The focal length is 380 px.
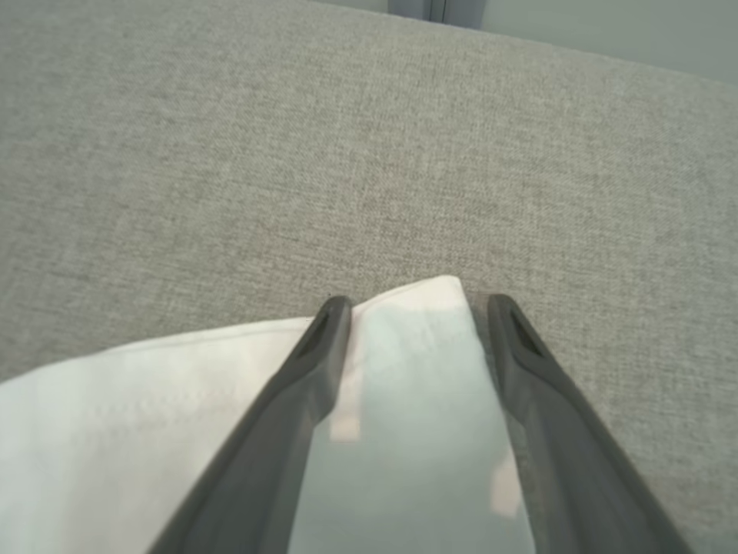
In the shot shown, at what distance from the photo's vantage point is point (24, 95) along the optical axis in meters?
0.127

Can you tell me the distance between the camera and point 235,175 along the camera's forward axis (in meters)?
0.112

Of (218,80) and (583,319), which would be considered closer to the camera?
(583,319)

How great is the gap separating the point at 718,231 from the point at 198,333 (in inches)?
6.35

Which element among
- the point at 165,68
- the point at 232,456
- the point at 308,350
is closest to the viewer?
the point at 232,456

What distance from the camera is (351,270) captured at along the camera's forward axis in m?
0.103

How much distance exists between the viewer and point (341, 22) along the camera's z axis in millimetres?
144

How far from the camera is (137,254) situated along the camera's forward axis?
0.343 feet

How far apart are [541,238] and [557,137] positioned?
0.040 metres

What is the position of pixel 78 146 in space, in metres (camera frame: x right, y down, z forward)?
(-0.086, -0.039, 0.116)

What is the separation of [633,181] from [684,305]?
0.043m

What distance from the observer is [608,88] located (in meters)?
0.133

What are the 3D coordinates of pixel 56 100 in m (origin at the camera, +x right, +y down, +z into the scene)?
(-0.100, -0.057, 0.126)

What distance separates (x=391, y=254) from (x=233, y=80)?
0.081 metres

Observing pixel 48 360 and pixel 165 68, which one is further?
pixel 165 68

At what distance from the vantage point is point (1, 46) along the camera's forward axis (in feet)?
0.447

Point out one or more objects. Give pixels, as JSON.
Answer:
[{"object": "white sleeve", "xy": [404, 362]}]

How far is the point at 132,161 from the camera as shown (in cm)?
11.3
